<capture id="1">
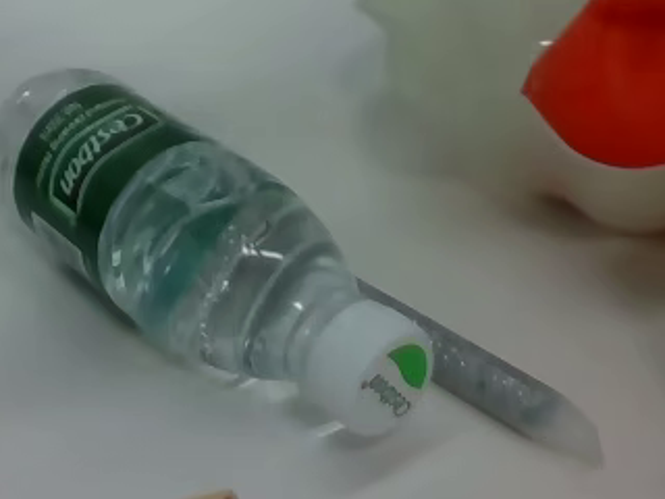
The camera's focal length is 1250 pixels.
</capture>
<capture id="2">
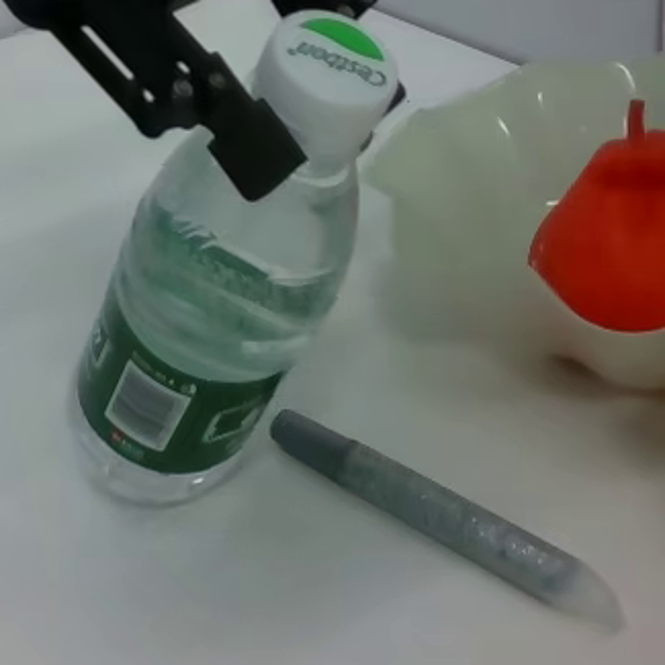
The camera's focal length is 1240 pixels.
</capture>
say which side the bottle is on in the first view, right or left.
left

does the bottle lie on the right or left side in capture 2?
left

